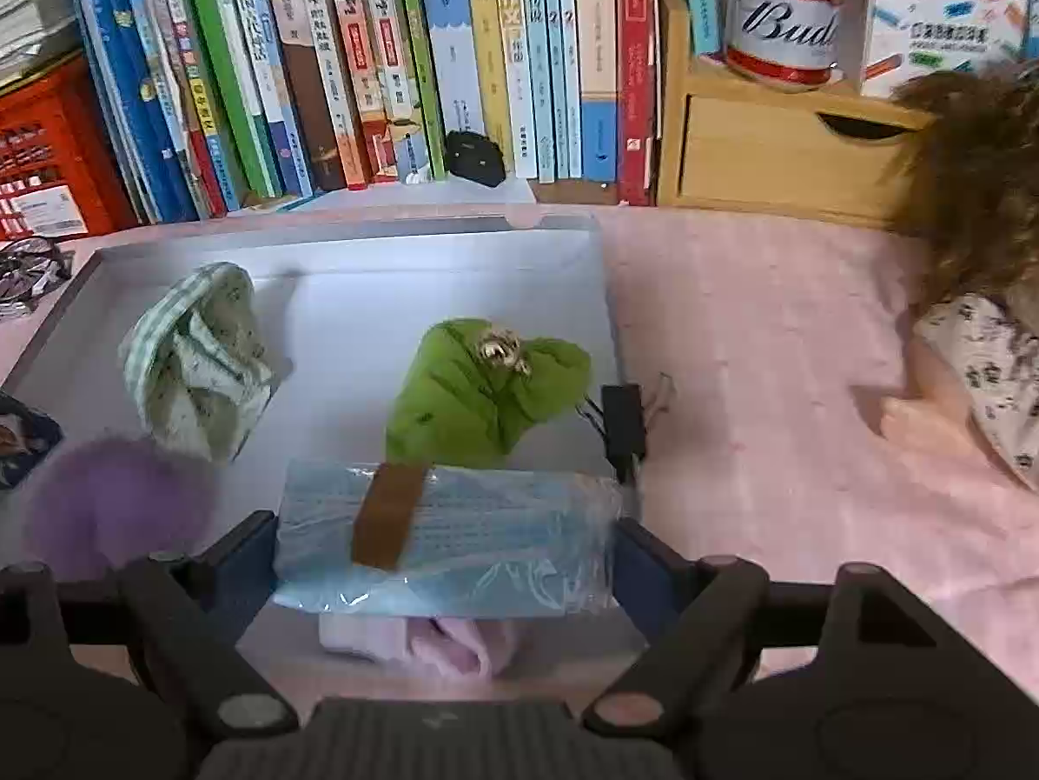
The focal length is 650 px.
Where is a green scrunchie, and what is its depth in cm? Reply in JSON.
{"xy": [476, 390], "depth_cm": 19.1}
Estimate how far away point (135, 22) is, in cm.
33.2
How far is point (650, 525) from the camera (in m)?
0.23
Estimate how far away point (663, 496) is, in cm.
24.1
